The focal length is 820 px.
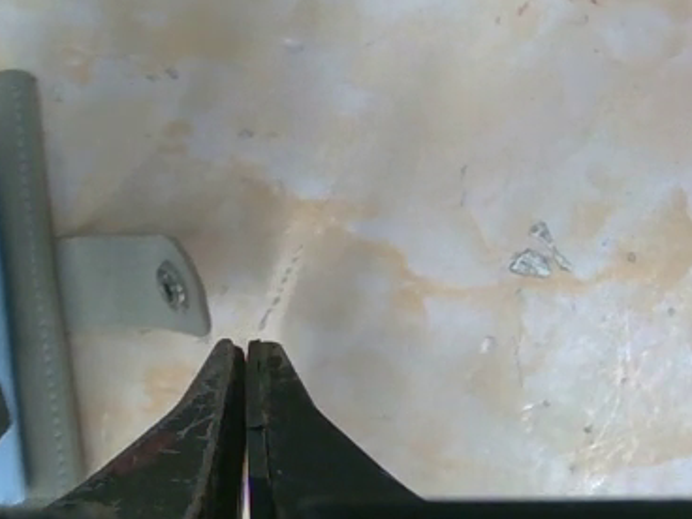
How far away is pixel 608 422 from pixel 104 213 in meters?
0.121

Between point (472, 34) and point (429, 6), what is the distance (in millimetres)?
11

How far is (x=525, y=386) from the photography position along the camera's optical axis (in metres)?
0.181

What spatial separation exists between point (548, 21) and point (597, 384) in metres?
0.077

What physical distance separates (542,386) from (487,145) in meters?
0.053

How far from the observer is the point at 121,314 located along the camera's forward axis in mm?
188

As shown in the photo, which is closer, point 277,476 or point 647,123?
point 277,476

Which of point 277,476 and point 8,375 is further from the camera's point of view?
point 8,375

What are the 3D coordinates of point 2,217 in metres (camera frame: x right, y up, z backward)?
(-0.081, 0.010, -0.184)

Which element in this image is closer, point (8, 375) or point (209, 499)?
point (209, 499)

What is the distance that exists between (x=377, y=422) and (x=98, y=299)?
0.071 m

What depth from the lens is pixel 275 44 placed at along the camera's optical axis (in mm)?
179

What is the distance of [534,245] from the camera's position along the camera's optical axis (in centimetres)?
17.8

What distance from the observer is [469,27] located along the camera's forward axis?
0.175 meters

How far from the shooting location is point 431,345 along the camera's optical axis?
0.596 feet

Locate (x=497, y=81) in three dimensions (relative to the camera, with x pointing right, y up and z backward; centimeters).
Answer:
(3.2, 3.8, -17.5)

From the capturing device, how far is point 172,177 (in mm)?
184

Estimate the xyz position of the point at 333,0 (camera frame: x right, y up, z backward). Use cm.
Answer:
(-0.3, 5.7, -17.7)

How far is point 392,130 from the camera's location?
17.8 centimetres

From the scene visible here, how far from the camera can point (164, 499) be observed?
7.7 centimetres
